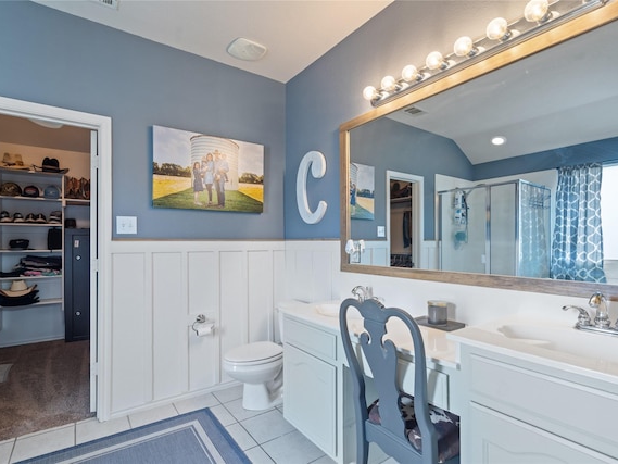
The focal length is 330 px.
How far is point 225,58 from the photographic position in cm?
267

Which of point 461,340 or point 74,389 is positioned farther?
point 74,389

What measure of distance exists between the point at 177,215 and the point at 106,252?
536 millimetres

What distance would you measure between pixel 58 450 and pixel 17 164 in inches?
129

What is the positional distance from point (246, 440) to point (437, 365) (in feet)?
4.45

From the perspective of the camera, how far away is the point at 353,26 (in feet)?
7.55

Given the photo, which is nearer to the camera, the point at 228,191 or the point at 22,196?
the point at 228,191

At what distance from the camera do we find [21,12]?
2001 mm

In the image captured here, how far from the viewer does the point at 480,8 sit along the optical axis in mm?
1589

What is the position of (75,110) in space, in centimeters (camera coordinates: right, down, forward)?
(-151, -79, 216)

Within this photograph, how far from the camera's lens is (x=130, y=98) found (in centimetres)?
235

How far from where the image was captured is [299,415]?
6.43 feet

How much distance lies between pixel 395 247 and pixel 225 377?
176cm

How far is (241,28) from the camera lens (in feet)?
7.56

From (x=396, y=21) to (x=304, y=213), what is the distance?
1437 millimetres

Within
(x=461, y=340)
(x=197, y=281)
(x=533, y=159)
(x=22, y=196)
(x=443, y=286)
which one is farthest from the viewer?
(x=22, y=196)

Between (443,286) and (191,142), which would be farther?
(191,142)

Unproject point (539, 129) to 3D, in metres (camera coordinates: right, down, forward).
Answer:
(0.98, -0.44, 1.43)

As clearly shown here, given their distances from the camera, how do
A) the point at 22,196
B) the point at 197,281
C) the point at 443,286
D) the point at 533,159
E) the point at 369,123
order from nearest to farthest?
1. the point at 533,159
2. the point at 443,286
3. the point at 369,123
4. the point at 197,281
5. the point at 22,196

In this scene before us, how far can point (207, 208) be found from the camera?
104 inches

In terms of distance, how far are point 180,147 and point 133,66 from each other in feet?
2.05

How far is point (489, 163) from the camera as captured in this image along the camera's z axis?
1623 mm

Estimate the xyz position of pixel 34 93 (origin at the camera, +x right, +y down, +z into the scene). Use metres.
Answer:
(-1.68, -0.84, 2.04)
